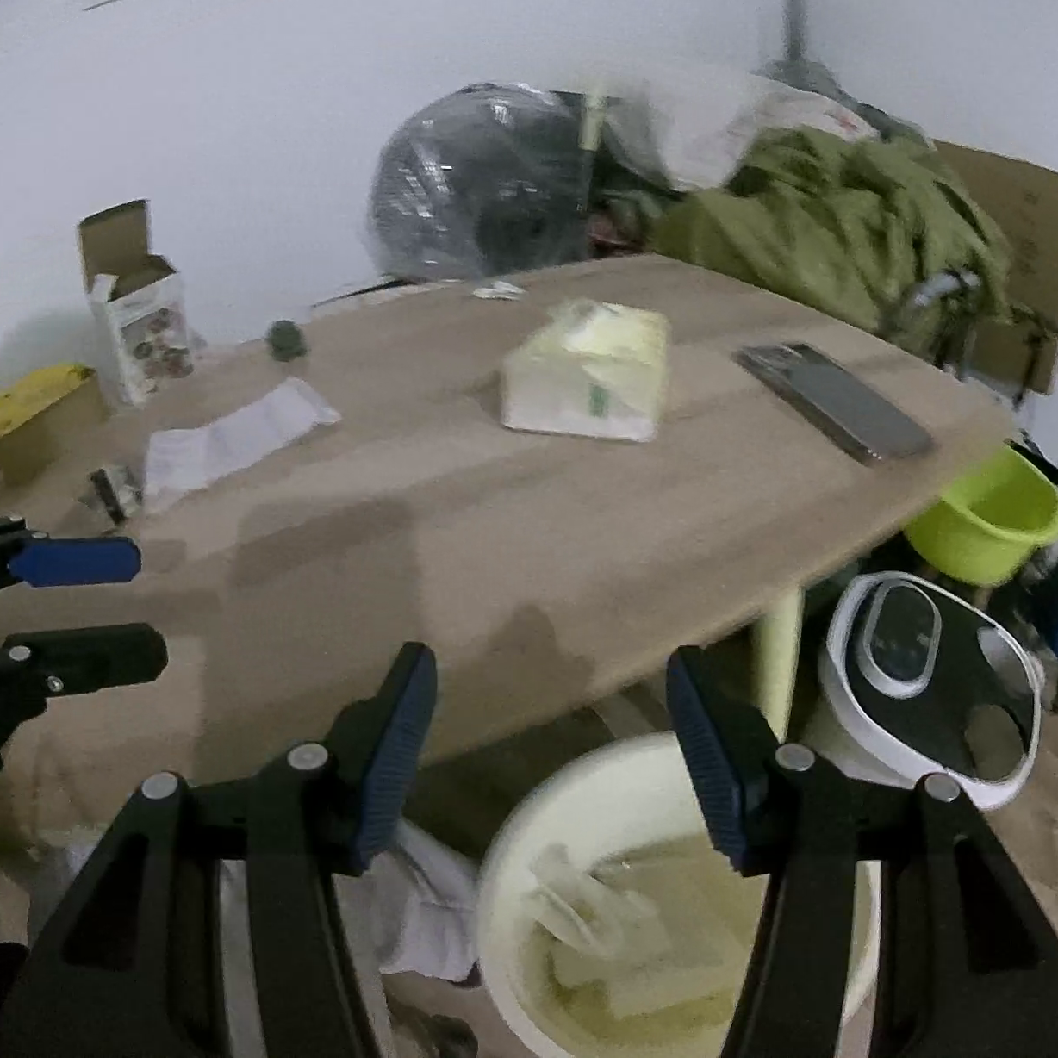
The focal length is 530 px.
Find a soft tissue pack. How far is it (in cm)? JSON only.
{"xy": [592, 376], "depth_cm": 29.2}
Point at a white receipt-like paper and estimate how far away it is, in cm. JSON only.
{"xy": [228, 441], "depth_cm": 35.1}
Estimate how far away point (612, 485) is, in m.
0.280
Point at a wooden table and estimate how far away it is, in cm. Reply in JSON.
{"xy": [540, 541], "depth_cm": 25.0}
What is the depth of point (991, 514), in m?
0.840
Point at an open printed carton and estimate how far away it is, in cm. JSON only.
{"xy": [138, 332], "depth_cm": 40.2}
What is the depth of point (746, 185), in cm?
72.7
